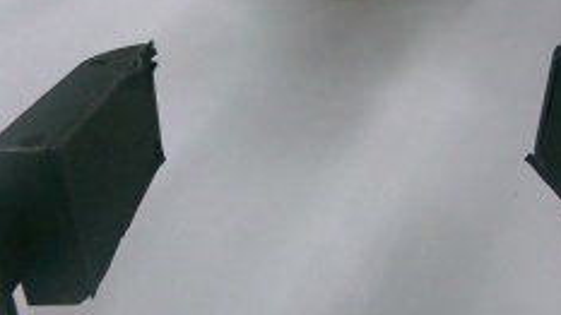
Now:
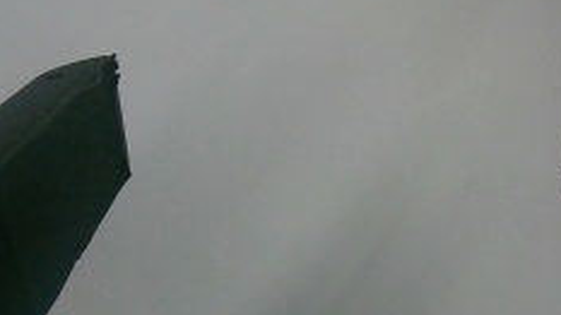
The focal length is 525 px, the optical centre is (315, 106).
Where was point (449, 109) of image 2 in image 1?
[285, 276]
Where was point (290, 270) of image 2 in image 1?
out of view
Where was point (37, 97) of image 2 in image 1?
on the gripper
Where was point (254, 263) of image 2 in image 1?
out of view
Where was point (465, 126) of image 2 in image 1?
[305, 297]
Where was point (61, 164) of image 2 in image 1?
on the gripper
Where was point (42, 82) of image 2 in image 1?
on the gripper
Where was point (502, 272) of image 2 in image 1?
out of view
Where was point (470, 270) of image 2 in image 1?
out of view
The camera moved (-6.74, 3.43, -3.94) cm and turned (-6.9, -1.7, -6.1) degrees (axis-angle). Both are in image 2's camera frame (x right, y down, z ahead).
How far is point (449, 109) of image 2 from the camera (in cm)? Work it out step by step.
Same point in image 1: (285, 276)
Lens distortion: small
With the camera's turn undone = (285, 276) rotated by (6.9, 1.7, 6.1) degrees = (287, 205)
Shift in x = 287 - 449 = -162 px
Pixels from centre = 287 - 315 = -28 px
Depth = (focal length · move right - pixels from centre · move ahead) / shift = (525 · (-6.74) - (-28) · (-3.94)) / (-162) = (-3538.5 - 110.32) / (-162) = -3648.82 / (-162) = 22.5 cm
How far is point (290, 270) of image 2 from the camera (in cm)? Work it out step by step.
Same point in image 1: out of view, so can't triangulate
Depth by eye ≈ 17.9 cm
